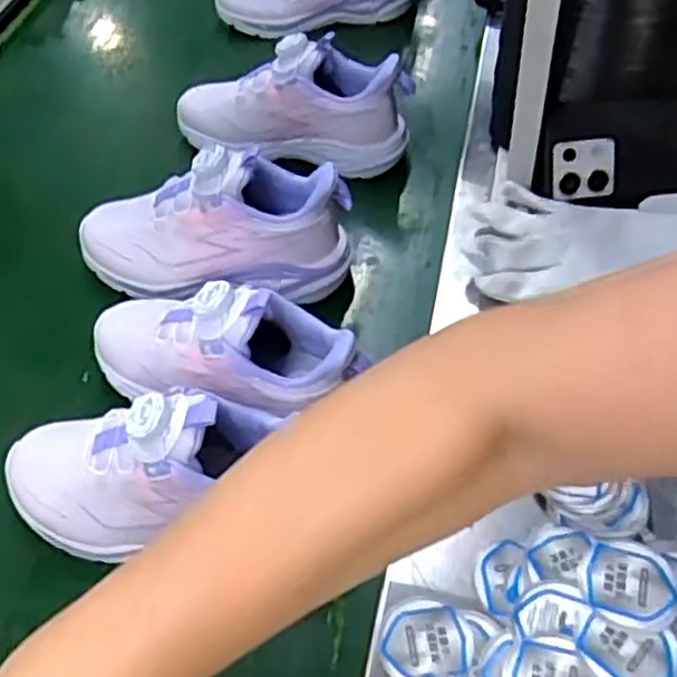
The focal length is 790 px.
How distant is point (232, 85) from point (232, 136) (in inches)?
1.80

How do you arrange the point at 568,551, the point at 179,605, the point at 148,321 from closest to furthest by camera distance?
1. the point at 179,605
2. the point at 568,551
3. the point at 148,321

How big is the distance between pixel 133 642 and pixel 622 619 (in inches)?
10.29

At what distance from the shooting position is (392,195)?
719 millimetres

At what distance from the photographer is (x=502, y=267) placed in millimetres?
578

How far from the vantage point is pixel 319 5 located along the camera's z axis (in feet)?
2.839

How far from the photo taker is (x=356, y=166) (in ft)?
2.310

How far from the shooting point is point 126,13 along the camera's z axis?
1.047 meters

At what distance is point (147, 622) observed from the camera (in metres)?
0.268

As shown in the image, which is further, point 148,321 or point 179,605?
point 148,321

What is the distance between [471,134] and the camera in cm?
73.0

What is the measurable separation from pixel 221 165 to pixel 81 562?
0.282 m

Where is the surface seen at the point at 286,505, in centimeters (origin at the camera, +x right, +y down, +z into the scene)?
(-2.0, 5.8, 28.0)

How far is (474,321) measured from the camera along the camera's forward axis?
31.8 centimetres

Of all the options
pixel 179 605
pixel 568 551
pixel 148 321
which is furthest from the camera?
pixel 148 321

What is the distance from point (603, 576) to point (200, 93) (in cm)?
53.4

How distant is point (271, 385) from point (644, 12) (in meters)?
0.378

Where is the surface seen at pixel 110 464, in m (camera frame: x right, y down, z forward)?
(-0.135, 0.073, 0.458)

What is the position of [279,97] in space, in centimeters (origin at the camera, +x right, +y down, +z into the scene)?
(-5.3, -21.0, 67.4)

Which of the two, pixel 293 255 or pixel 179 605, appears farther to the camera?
pixel 293 255

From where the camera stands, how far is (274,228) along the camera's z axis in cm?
56.9

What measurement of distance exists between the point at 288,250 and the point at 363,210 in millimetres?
147
